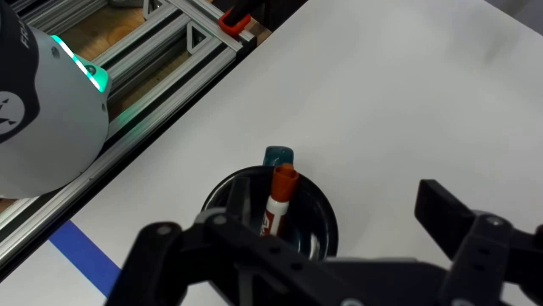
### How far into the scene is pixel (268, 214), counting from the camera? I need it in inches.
9.3 inches

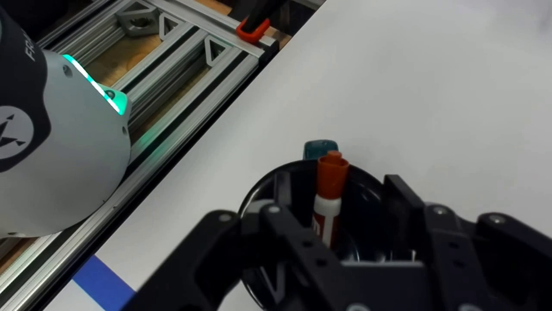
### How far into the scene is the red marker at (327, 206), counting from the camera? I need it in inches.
7.5 inches

